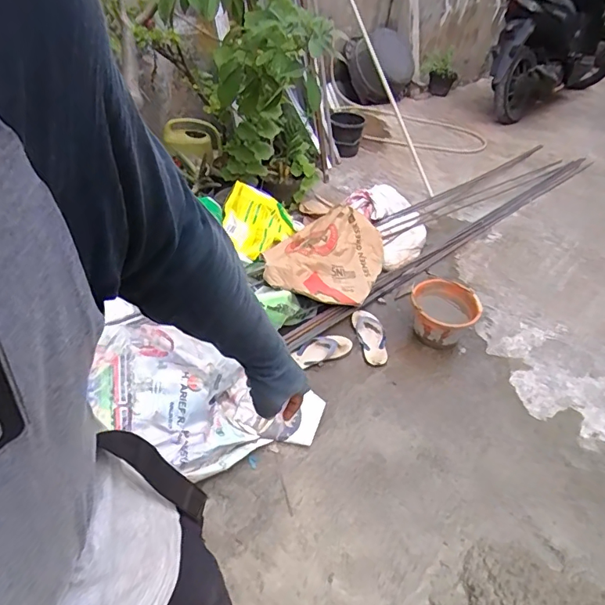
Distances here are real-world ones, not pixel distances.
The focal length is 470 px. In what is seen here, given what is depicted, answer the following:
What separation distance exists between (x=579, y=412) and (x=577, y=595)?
582 millimetres

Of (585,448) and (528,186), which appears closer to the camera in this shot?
(585,448)

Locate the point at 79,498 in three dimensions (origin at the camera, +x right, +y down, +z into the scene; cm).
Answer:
(-14.6, 12.9, 30.9)

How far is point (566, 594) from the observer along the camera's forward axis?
1060 mm

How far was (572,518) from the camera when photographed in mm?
1231

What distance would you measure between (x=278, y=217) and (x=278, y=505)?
113.8cm

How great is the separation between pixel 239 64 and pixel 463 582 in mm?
1637

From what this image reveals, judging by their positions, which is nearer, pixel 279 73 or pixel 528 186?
pixel 279 73

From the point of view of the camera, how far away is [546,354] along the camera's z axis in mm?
1671

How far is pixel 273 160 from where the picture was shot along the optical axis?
2.205m

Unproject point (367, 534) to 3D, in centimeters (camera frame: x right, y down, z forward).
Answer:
(16.6, 59.4, 120.6)

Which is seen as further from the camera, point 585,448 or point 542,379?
point 542,379

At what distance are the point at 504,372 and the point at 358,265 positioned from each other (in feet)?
2.098

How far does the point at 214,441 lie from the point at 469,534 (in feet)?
2.308

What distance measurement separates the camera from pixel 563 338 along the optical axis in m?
1.730

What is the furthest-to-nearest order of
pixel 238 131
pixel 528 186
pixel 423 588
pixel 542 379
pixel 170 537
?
pixel 528 186
pixel 238 131
pixel 542 379
pixel 423 588
pixel 170 537

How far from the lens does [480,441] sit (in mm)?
1413

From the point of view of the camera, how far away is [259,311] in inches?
20.29

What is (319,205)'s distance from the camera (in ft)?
7.466

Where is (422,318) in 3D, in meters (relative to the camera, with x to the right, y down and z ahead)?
(0.409, 0.056, 1.617)

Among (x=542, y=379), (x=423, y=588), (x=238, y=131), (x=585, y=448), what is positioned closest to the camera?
(x=423, y=588)

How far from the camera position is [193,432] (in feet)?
4.283
